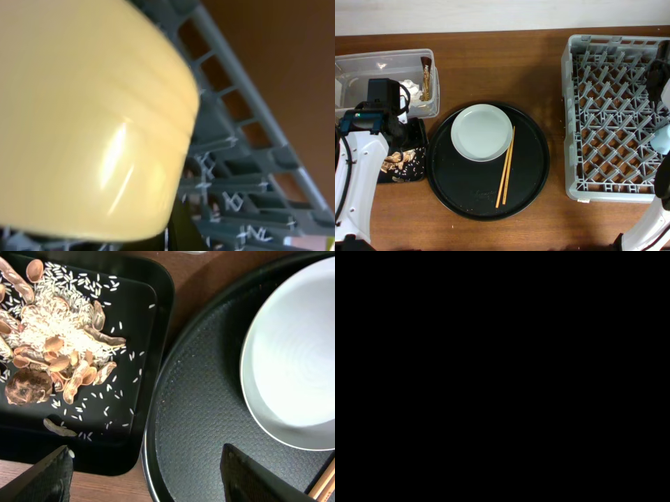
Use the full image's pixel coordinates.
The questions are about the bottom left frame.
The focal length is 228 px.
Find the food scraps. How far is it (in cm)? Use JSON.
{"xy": [44, 342], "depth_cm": 20.5}
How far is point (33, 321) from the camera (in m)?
0.202
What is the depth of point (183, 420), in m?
0.240
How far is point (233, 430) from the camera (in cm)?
24.6
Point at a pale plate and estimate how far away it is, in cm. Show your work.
Pixel: (315, 356)
Edge pixels: (305, 267), (305, 450)
Apparent span = 450 - 267 = 183 px
Actual span ≈ 18.9 cm
Depth = focal length · actual span / apparent span = 228 · 18.9 / 183 = 23.5 cm
